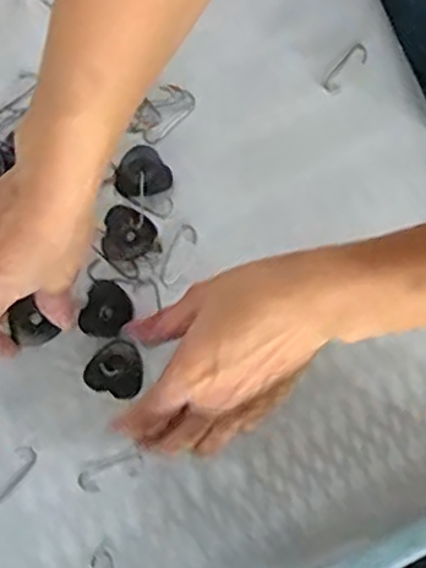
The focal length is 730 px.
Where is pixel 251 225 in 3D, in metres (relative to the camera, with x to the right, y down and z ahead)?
(0.026, -0.038, 0.483)

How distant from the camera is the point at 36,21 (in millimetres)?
509

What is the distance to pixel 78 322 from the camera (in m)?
0.461

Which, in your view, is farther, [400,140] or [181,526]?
[400,140]

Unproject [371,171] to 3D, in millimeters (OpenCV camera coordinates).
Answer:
(106, -74, 488)

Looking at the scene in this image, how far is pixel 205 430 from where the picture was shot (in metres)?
0.376

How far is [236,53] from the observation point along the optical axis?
504 millimetres

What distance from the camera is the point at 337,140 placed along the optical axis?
497 mm

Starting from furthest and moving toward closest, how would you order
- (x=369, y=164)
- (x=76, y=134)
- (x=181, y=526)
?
(x=369, y=164) → (x=181, y=526) → (x=76, y=134)

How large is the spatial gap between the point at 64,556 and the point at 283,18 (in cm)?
38.0

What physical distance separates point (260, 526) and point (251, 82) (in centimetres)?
29.3

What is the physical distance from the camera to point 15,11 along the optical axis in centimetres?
51.1

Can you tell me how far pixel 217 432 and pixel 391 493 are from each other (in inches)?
5.26

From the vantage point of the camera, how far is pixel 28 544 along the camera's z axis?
1.444 ft

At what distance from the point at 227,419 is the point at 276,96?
0.240 metres

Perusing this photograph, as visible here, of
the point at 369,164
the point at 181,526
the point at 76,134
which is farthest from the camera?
the point at 369,164

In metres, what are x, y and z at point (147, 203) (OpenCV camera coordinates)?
(-0.042, -0.051, 0.473)

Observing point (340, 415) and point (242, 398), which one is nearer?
point (242, 398)

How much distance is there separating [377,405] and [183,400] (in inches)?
5.90

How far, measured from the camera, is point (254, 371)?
0.361m

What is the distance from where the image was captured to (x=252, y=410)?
0.377m

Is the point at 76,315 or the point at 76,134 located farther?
the point at 76,315

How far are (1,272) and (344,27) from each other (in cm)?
29.1
